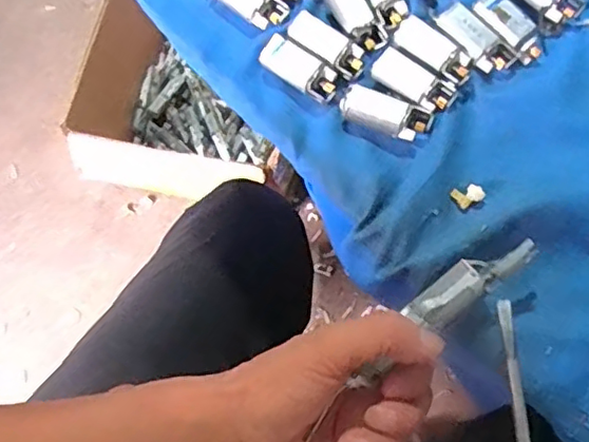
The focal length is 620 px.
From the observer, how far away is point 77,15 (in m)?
1.168

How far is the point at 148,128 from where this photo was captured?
3.408 ft

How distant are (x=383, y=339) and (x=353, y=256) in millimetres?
72

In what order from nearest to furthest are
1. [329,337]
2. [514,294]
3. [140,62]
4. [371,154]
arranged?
[329,337]
[514,294]
[371,154]
[140,62]

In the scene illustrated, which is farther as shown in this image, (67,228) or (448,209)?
(67,228)

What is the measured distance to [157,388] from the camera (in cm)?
29.9

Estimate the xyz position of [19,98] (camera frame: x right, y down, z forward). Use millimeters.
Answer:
(-472, -210, 1136)

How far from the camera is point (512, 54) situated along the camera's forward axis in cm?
34.3

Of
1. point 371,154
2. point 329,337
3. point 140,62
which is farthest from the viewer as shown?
point 140,62

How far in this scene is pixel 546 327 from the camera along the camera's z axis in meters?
0.305

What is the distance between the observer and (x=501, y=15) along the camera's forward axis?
343mm

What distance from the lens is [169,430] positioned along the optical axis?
290 mm

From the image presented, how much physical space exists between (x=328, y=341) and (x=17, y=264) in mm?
901

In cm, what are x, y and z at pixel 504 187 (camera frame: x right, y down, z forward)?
(11.3, -1.8, 32.8)

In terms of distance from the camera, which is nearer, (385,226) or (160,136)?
(385,226)

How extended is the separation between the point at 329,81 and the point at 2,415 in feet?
0.777

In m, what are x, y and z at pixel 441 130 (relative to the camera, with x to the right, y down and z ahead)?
(0.081, -0.049, 0.338)

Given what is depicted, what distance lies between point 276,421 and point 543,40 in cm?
25.2

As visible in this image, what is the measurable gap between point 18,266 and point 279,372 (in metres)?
0.887

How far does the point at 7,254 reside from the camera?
3.465 ft

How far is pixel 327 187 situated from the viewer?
343 mm

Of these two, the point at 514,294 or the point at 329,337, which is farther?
the point at 514,294

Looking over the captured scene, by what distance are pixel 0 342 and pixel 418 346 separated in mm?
923
